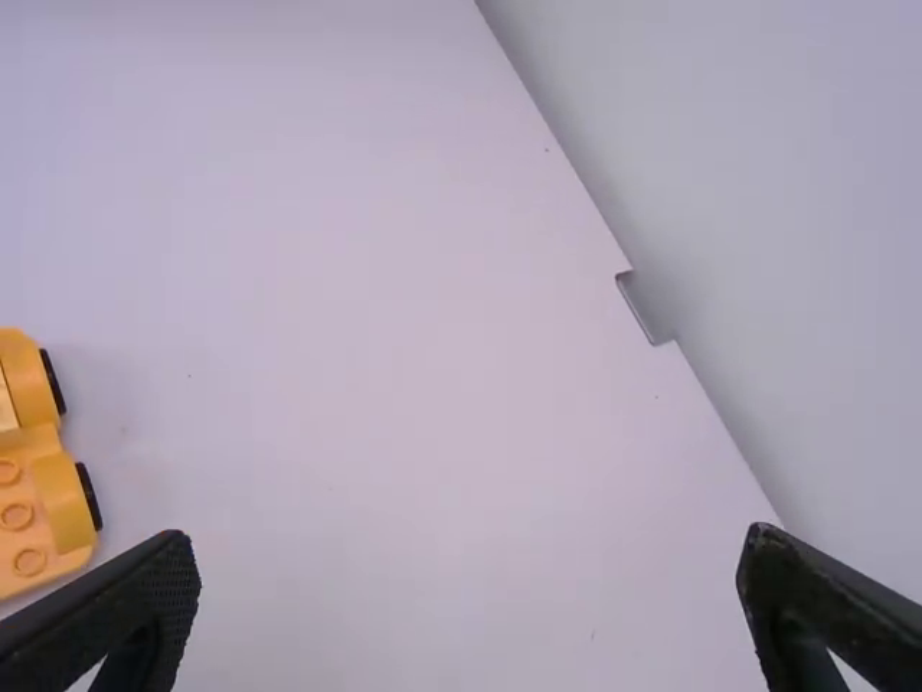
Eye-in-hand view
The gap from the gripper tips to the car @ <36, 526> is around 17.6 cm.
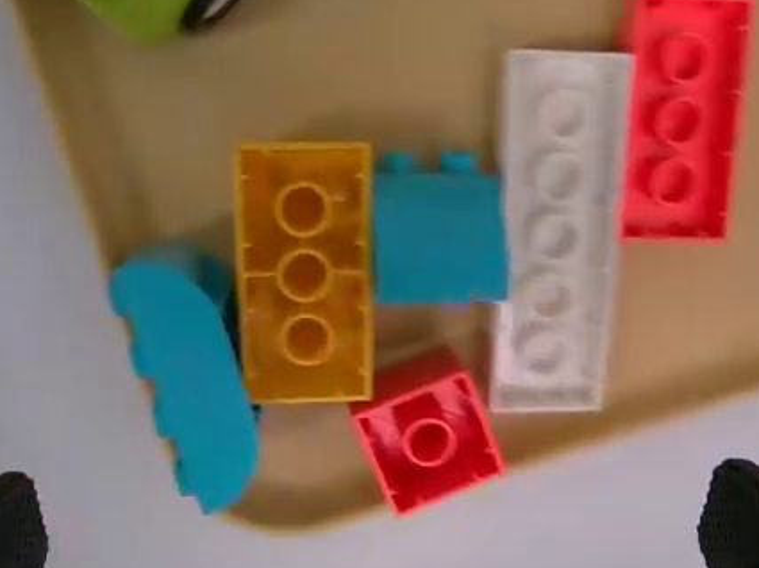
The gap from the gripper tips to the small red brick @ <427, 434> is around 9.4 cm.
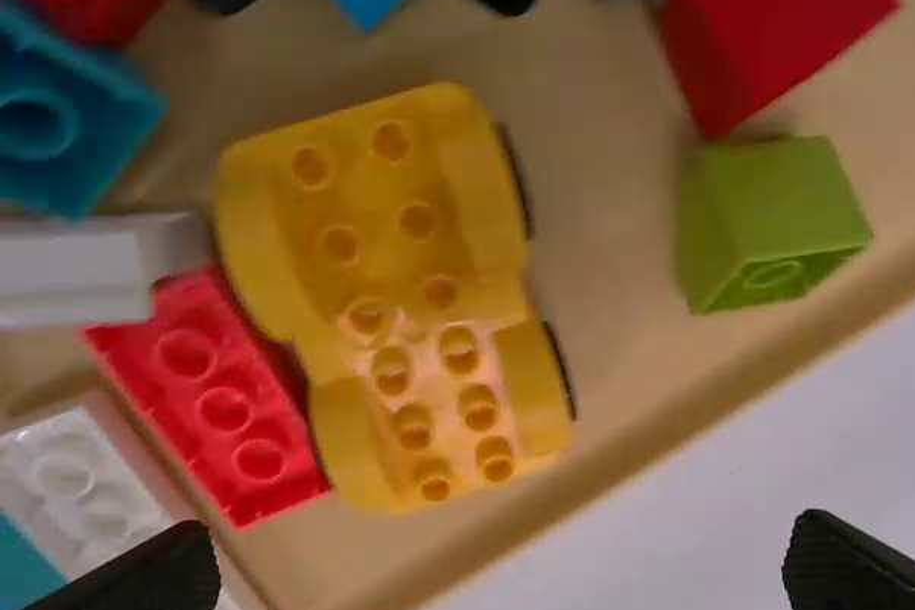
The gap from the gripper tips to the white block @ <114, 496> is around 10.8 cm.
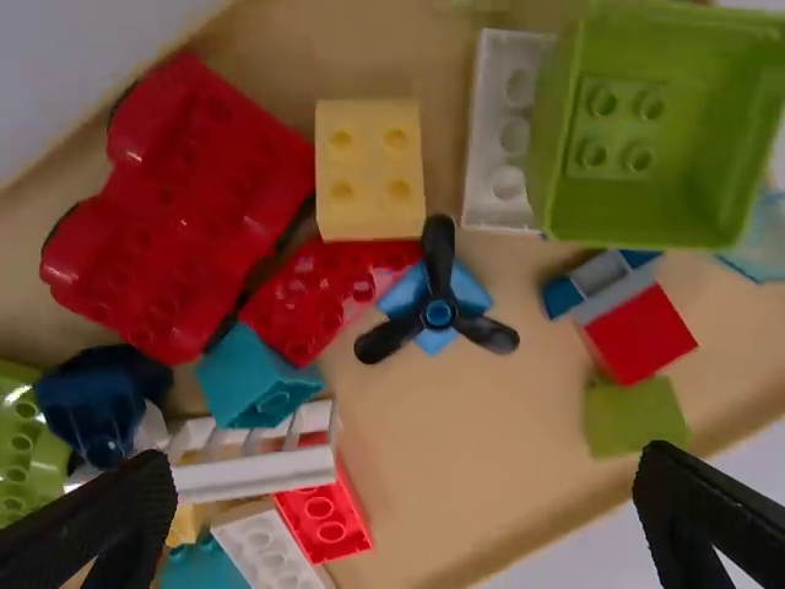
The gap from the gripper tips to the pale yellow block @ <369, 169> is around 9.1 cm.
